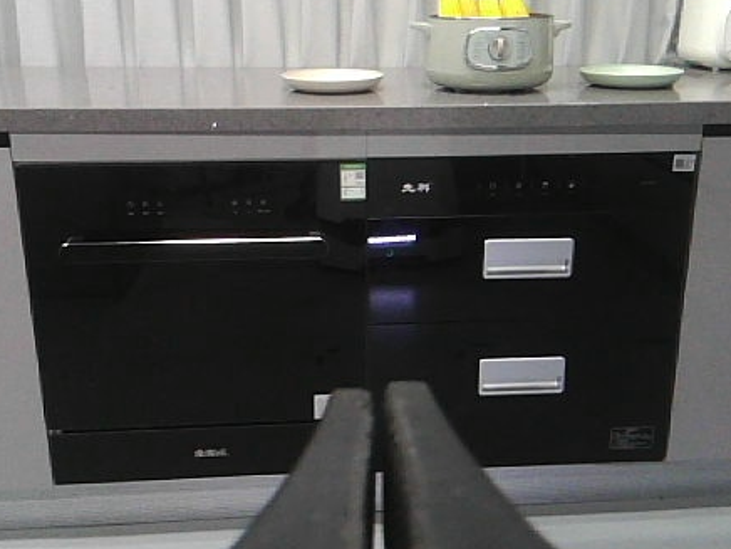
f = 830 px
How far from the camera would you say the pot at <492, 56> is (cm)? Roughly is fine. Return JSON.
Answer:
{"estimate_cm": 154}
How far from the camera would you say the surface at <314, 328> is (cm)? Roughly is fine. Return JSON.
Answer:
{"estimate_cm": 151}
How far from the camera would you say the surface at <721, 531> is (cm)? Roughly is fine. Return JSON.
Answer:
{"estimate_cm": 166}
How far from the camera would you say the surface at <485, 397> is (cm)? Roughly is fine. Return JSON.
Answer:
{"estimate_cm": 159}
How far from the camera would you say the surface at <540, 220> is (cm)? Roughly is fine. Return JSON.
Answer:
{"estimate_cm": 146}
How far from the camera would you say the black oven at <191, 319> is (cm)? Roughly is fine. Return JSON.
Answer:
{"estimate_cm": 149}
